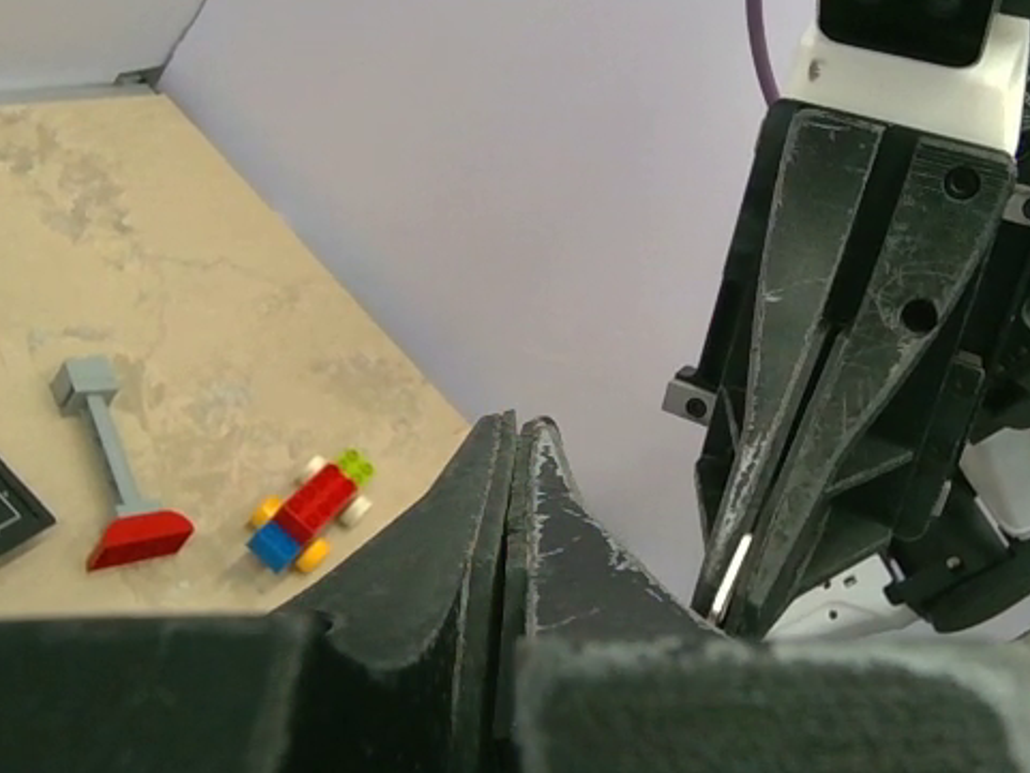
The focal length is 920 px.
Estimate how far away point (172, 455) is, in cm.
70.6
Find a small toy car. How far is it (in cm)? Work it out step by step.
Location: (290, 521)
Opposite edges: (262, 562), (365, 459)
Size in the image = sqrt((365 - 262)**2 + (562 - 459)**2) = 146 px
Real size ~ 11.5 cm
Depth = focal length * real size / size in the image = 920 * 11.5 / 146 = 72.5 cm
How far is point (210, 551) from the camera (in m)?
0.67
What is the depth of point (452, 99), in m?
0.91
